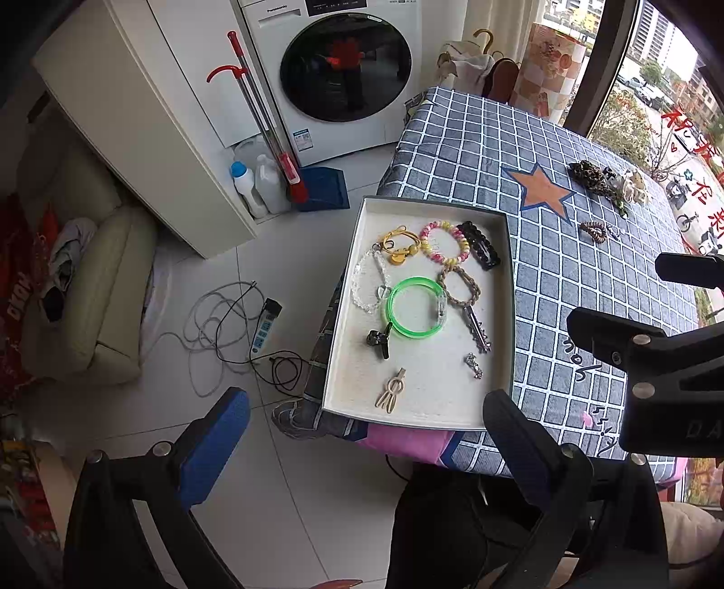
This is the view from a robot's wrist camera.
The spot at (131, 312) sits 31.8 inches from the camera.
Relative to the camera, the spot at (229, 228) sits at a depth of 39.7 inches.
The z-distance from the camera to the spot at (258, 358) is 36.8 inches.
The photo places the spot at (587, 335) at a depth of 3.7 inches.
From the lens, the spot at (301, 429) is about 13.9 inches away.
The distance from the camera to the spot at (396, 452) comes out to 12.0 inches.
